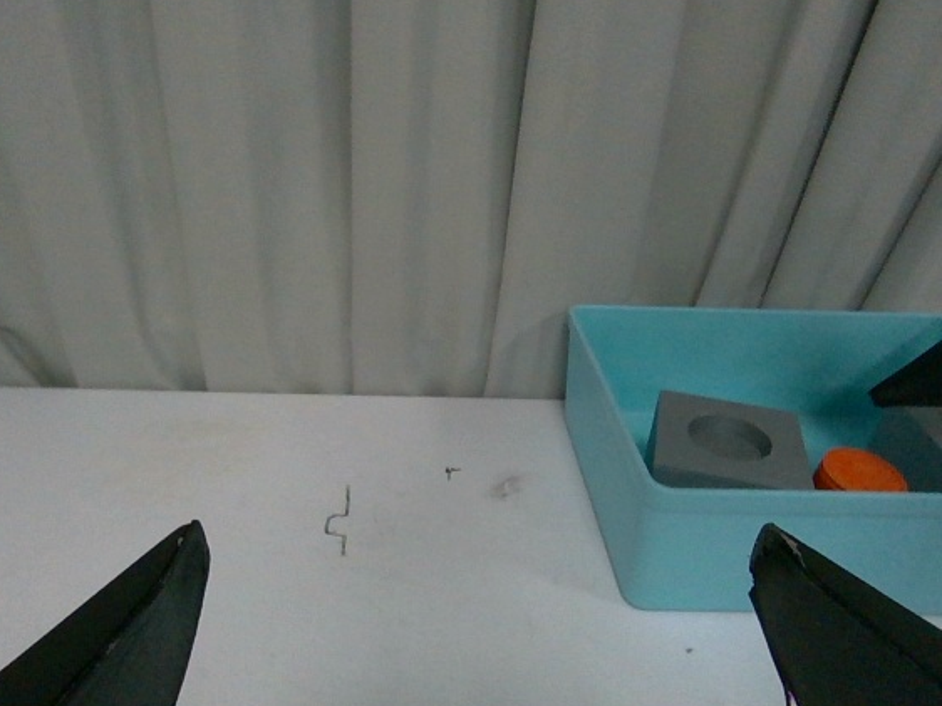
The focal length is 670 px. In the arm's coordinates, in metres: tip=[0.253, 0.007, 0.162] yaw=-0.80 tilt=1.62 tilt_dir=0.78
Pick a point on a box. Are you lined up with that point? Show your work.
Box: pixel (656, 534)
Where the gripper would land if it went straight down: below the image
Gap right in the image ≈ 0.138 m
Gap up in the image ≈ 0.212 m
Image right, in the arm's axes = (cos(yaw), sin(yaw)) = (cos(-0.80), sin(-0.80)) = (0.697, -0.717)
Image up, in the arm's axes = (-sin(yaw), cos(yaw)) = (0.717, 0.697)
Move = gap right × image right + gap up × image up = 0.138 × (0.697, -0.717) + 0.212 × (0.717, 0.697) = (0.248, 0.049) m
Goal = tip + move = (0.253, 0.007) + (0.248, 0.049) = (0.501, 0.056) m
Distance to move = √(0.248² + 0.049²) = 0.253 m
Lined up (within 0.02 m)? 0.253 ≥ 0.02, so no
